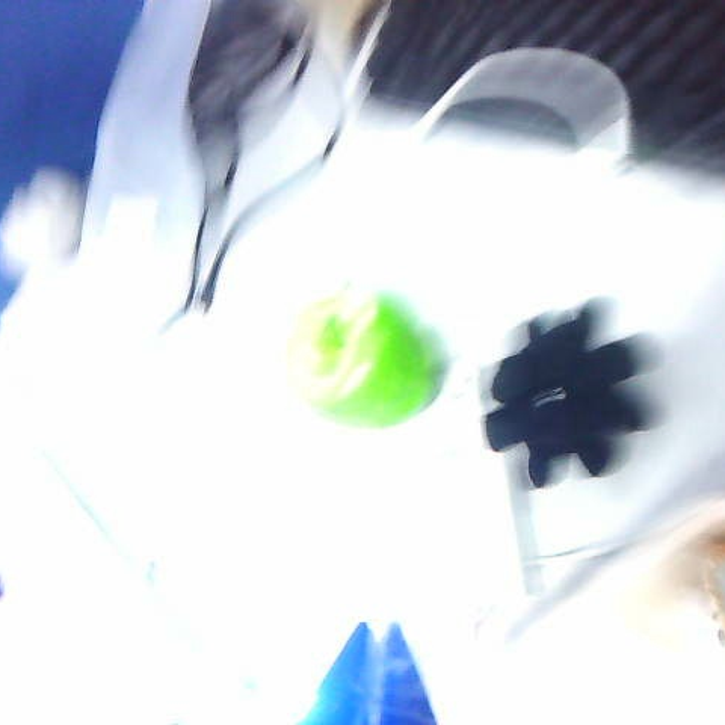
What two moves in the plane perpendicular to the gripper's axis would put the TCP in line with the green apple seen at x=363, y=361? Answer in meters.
Aligning the claw with the green apple seen at x=363, y=361 in the gripper's own frame takes 0.032 meters to the left and 0.089 meters down.

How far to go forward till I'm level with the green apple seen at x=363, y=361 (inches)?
About 8.5 inches, forward only.

